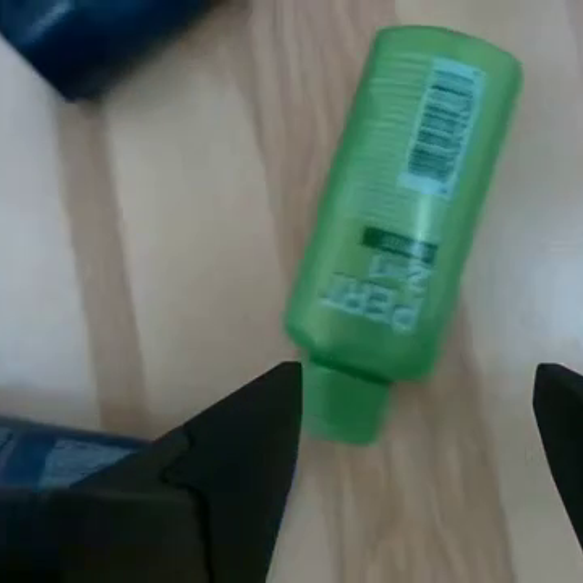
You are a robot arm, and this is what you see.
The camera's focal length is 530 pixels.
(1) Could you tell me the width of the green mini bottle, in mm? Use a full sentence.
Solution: In reality, the green mini bottle is 36 mm wide.
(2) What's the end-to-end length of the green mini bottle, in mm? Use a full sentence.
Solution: The longest measurement of the green mini bottle is around 100 mm.
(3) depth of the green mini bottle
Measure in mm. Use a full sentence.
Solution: The z-distance from the camera to the green mini bottle is 115 mm.
